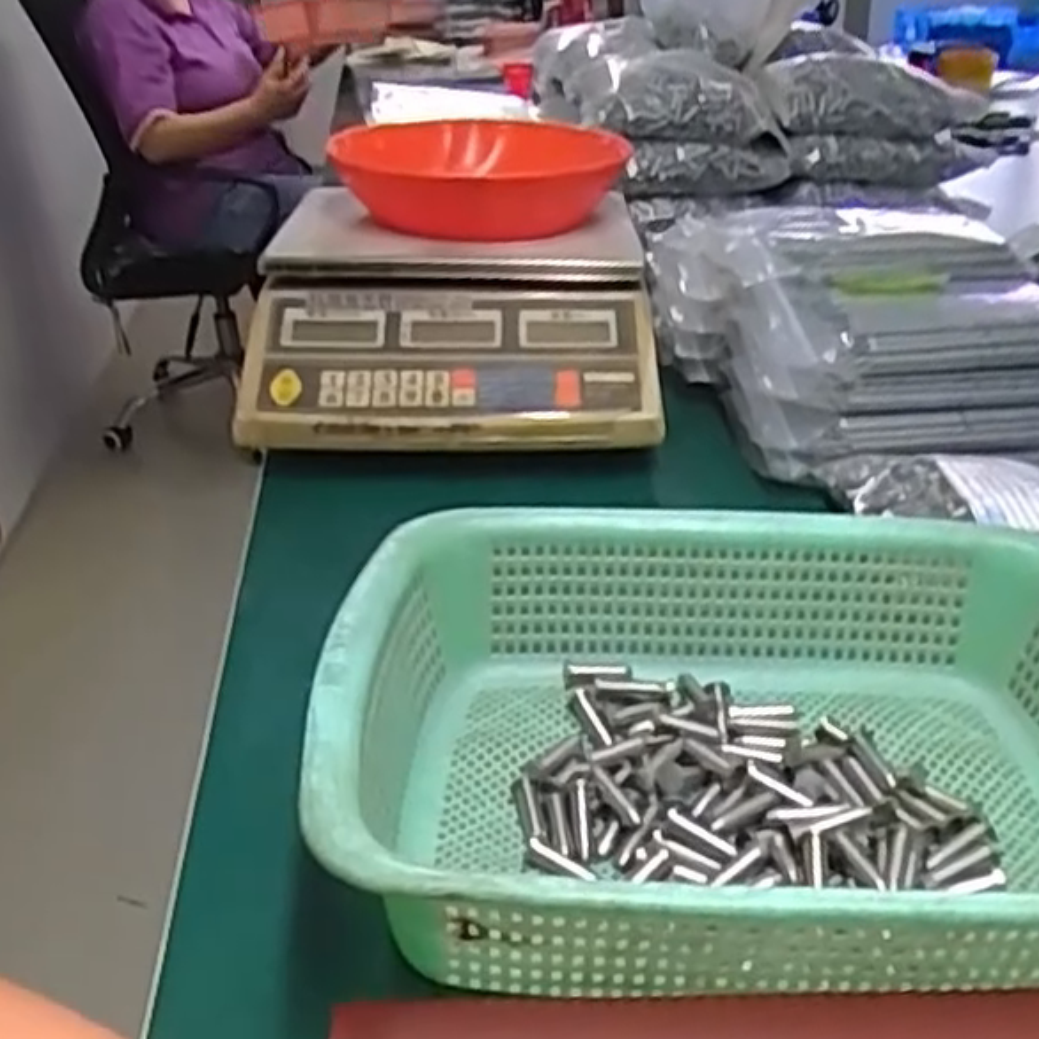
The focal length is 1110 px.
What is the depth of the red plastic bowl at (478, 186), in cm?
81.1
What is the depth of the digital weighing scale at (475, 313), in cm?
76.9
